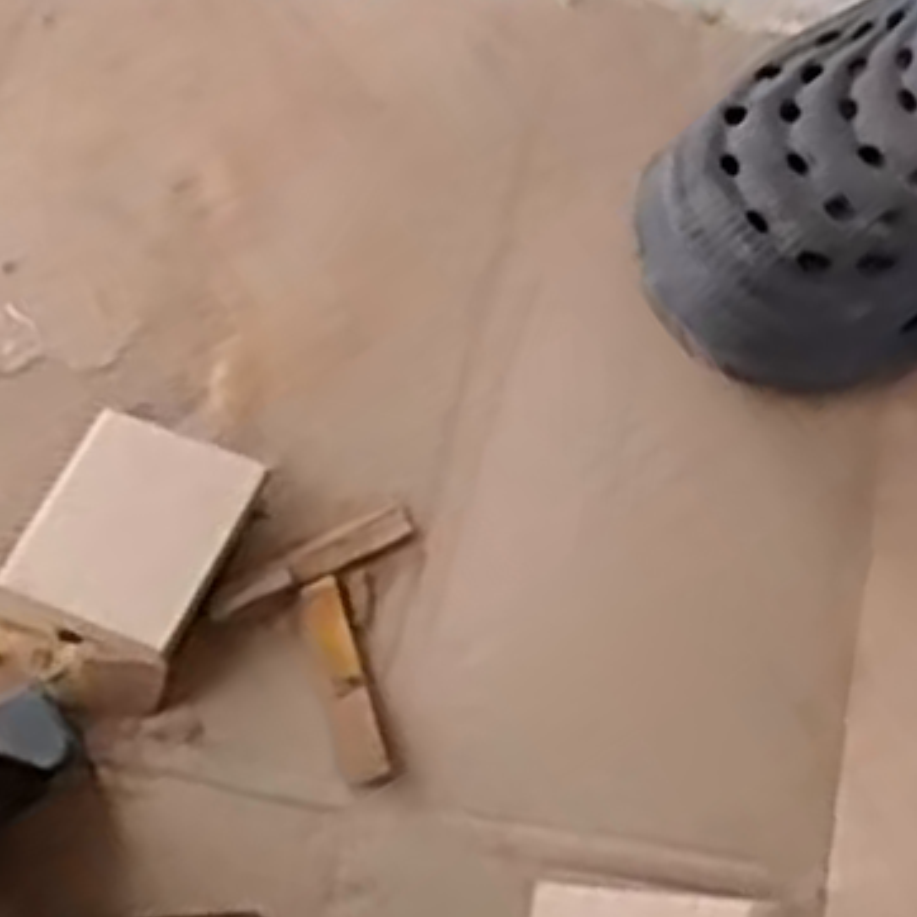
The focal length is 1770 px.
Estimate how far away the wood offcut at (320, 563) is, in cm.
57.9
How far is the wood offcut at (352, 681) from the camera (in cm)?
55.5
